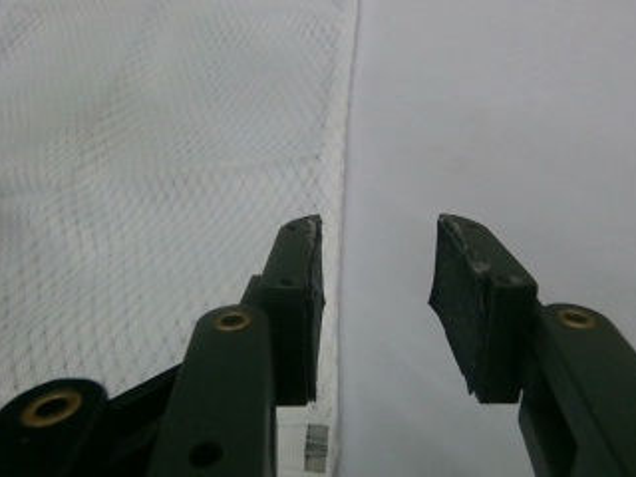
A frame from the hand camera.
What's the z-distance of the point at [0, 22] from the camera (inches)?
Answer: Around 16.0 in.
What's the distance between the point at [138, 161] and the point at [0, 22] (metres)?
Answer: I'd say 0.281 m.
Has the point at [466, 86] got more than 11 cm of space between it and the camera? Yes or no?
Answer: Yes
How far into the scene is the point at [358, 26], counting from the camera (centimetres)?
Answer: Roughly 26.3 cm.
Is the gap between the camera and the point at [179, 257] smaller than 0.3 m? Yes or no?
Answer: Yes
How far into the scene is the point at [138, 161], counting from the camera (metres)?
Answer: It's about 0.250 m away.
